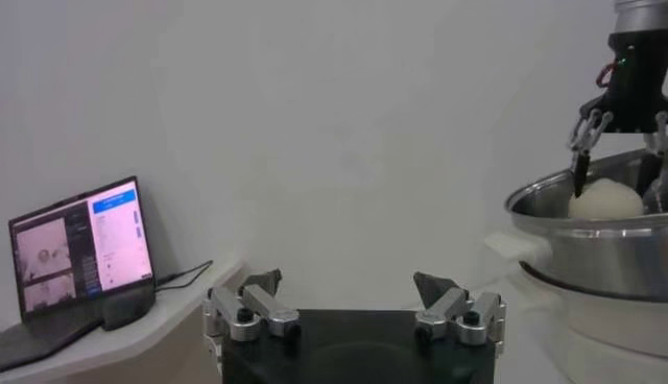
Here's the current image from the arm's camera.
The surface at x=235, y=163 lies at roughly 762 millimeters from the camera.
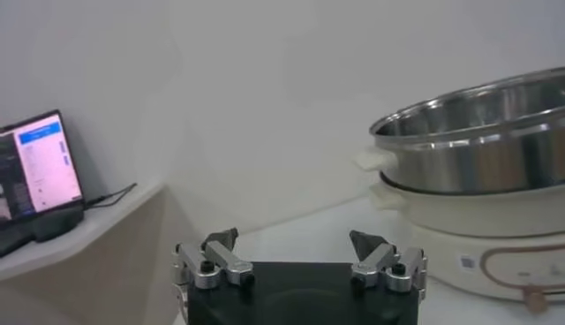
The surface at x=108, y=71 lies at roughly 720 millimeters from the camera.
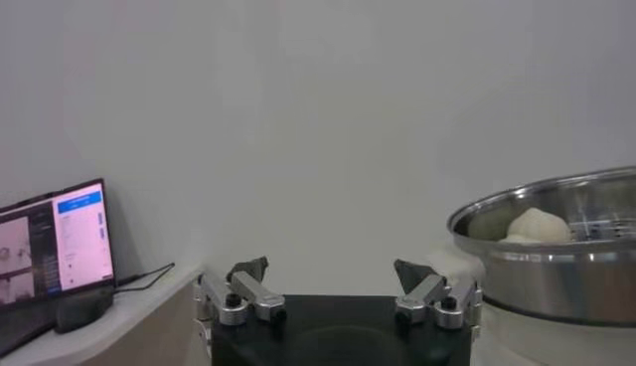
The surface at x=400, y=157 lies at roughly 696 millimeters from the camera.
